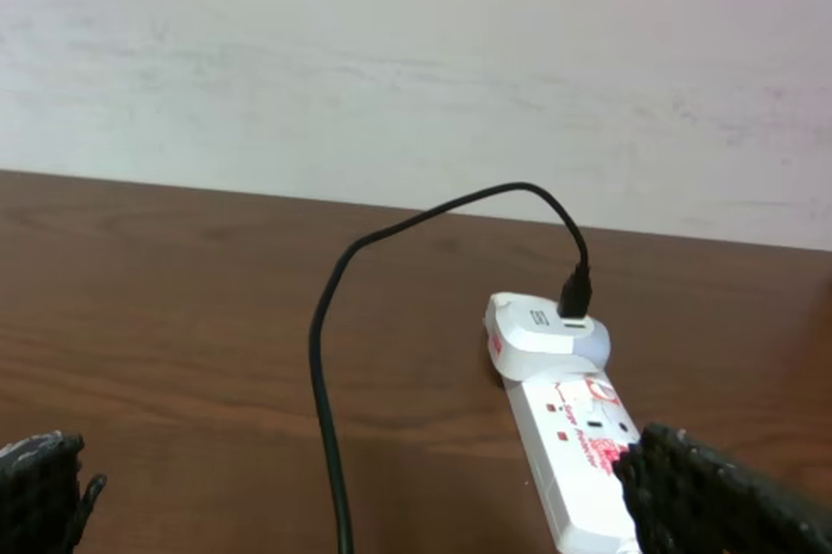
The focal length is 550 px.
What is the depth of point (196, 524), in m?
0.27
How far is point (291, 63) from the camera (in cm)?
55.8
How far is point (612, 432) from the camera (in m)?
0.31
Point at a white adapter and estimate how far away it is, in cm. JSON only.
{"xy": [547, 349], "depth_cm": 33.6}
